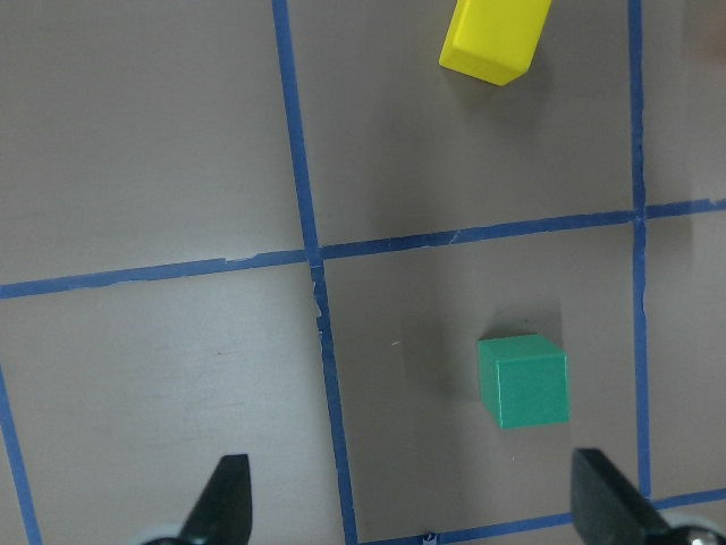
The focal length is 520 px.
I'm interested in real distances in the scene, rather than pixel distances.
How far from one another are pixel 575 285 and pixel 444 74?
0.184 meters

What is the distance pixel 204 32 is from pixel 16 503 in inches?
14.96

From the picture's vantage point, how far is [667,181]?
0.389 meters

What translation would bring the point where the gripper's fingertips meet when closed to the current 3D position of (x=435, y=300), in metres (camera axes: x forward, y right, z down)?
(0.233, 0.038, -0.037)

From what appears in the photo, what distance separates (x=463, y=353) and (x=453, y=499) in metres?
0.121

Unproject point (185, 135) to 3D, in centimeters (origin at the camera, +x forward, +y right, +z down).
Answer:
(36.5, -12.7, -9.4)

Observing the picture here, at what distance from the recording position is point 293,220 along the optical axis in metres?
0.378

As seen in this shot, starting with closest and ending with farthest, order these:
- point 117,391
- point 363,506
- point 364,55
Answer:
point 364,55 < point 117,391 < point 363,506

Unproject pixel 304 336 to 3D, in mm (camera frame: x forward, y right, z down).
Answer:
(393, -47, 49)

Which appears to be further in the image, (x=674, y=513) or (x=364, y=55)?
(x=674, y=513)

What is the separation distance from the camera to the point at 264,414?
401mm

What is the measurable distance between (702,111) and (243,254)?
35.1 cm

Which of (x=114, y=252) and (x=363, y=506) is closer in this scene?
(x=114, y=252)

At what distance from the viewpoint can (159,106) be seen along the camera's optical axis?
0.361 m

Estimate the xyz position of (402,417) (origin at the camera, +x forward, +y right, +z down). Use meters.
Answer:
(0.407, 0.026, 0.113)

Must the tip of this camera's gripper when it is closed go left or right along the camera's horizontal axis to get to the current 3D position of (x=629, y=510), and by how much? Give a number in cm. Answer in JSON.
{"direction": "right", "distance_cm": 4.5}

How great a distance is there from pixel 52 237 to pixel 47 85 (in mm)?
104

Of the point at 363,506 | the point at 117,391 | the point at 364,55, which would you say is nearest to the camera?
the point at 364,55

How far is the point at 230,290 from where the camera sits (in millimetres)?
384

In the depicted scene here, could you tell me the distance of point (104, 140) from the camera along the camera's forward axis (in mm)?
362

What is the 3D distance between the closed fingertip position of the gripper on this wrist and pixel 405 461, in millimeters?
270

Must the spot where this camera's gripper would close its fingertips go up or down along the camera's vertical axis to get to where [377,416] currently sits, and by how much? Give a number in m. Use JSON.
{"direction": "down", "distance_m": 0.053}

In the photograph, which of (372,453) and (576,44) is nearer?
(576,44)

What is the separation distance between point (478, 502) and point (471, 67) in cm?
33.1

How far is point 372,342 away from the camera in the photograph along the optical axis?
396 mm

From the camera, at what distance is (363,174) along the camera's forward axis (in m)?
0.376

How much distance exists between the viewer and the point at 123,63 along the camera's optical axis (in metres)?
0.355
